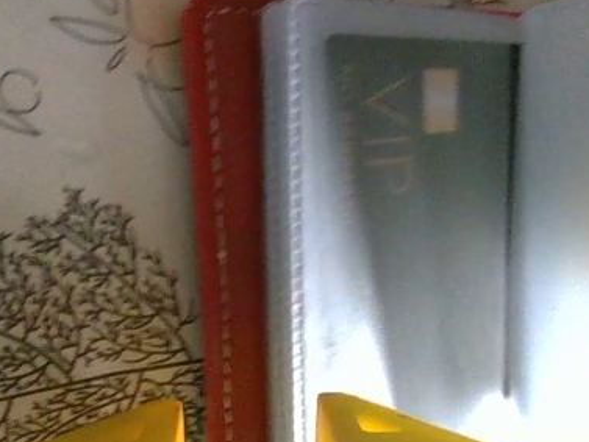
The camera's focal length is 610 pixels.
<question>Checking: how far is the point at (x=525, y=130) from my camera right now?
[A] 0.12 metres
[B] 0.05 metres
[C] 0.03 metres
[D] 0.08 metres</question>
<answer>A</answer>
<question>depth check: the point at (x=486, y=350) vs the point at (x=69, y=267), which is farther
[A] the point at (x=69, y=267)
[B] the point at (x=486, y=350)</question>
<answer>B</answer>
<question>Camera-to-point at (x=147, y=374) range?
[A] 0.06 metres
[B] 0.10 metres</question>
<answer>B</answer>
<question>What's the distance to the point at (x=394, y=50) from the camera position?
[A] 0.15 metres
[B] 0.07 metres
[C] 0.23 metres
[D] 0.10 metres</question>
<answer>D</answer>
